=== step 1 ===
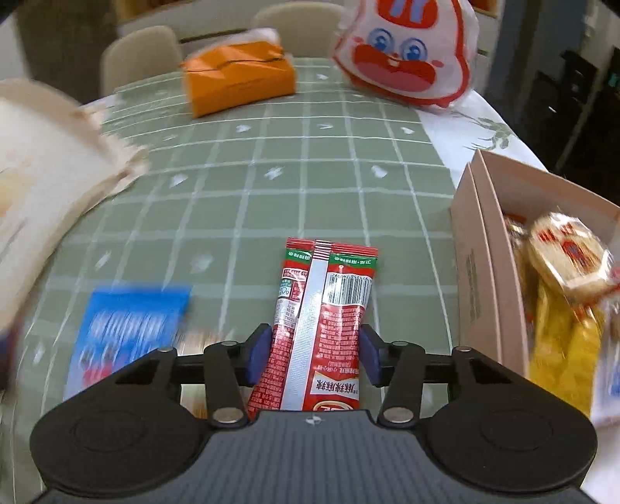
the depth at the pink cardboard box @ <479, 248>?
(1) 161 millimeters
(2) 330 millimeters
(1) 161 millimeters
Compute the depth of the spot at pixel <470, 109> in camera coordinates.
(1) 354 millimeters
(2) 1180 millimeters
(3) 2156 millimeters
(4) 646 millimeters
(1) 354 millimeters
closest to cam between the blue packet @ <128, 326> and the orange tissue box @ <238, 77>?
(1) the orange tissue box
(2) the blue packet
(2) the blue packet
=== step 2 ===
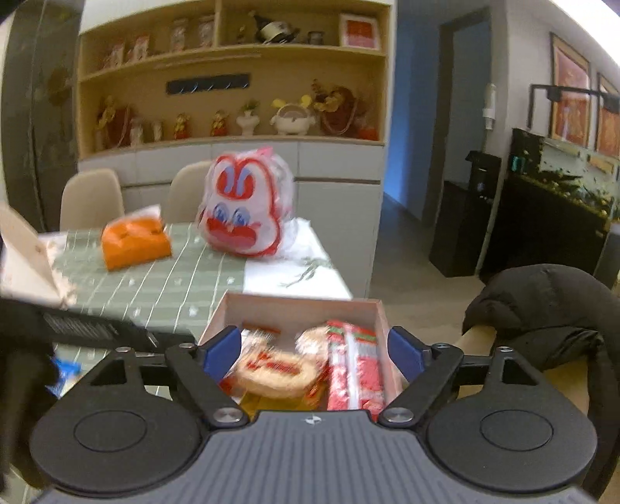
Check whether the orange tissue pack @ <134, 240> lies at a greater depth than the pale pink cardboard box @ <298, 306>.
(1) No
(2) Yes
(2) Yes
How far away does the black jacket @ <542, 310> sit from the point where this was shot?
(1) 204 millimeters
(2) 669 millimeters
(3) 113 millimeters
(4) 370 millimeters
(4) 370 millimeters
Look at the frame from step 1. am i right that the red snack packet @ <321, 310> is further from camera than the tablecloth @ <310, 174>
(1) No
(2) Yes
(1) No
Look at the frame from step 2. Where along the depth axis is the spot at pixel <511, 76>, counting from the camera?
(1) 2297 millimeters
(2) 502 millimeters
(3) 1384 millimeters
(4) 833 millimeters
(3) 1384 millimeters
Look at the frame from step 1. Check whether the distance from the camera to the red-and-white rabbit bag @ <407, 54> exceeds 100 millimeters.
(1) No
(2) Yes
(2) Yes
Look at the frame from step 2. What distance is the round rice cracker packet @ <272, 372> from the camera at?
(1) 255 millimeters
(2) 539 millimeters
(1) 255 millimeters
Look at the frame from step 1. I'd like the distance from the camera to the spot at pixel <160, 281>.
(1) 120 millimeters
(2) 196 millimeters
(2) 196 millimeters
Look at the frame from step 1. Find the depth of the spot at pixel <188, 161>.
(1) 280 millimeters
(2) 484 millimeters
(1) 280 millimeters
